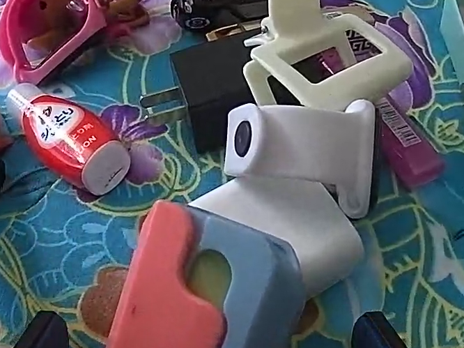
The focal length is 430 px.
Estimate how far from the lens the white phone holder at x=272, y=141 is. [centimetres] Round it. 11 cm
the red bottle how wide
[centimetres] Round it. 3 cm
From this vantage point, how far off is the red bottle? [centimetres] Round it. 15 cm
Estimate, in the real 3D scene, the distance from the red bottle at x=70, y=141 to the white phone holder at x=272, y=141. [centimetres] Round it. 8 cm
